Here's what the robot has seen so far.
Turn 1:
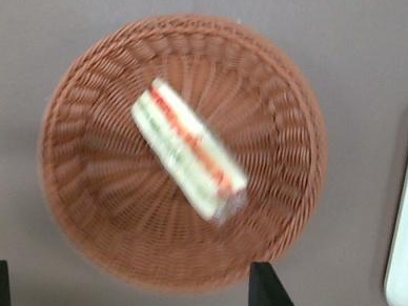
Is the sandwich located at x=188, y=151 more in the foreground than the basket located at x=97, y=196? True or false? true
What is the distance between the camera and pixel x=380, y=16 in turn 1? 45.8 cm.
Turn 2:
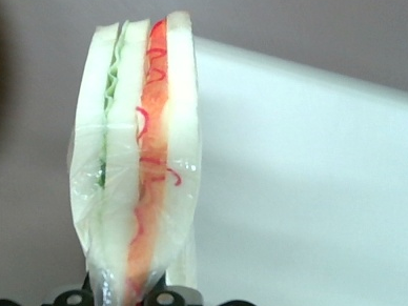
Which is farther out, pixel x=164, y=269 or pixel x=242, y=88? pixel x=242, y=88
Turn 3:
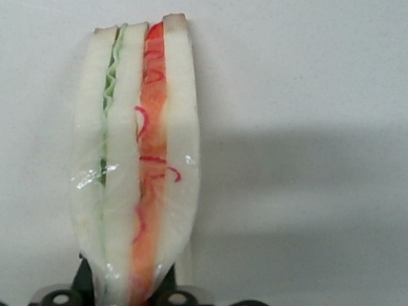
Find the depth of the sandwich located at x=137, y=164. It's roughly 14.6 cm from the lens.
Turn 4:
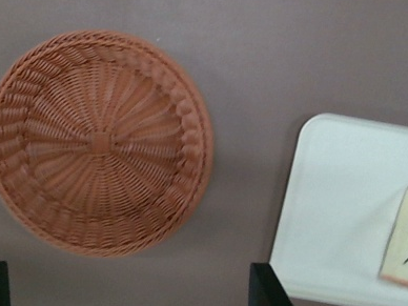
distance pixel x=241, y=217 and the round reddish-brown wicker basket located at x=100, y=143 About 22.4 cm, straight-line.
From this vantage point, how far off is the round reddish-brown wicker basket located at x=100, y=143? 54.7 cm from the camera.
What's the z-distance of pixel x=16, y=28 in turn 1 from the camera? Looks like 42.4 cm.
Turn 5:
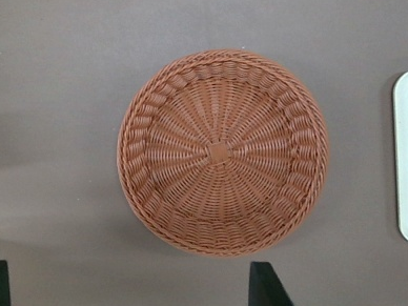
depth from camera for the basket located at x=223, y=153 Roughly 61.6 cm.
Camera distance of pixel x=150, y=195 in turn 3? Approximately 14.1 cm.
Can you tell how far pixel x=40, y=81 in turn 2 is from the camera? 35.8 cm from the camera.
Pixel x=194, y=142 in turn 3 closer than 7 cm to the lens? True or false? false
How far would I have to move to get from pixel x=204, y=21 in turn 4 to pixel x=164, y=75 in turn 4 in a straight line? 9.5 cm
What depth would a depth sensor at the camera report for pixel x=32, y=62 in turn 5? Close to 59.3 cm.
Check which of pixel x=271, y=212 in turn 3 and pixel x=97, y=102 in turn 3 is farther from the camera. Pixel x=271, y=212 in turn 3 is further away.
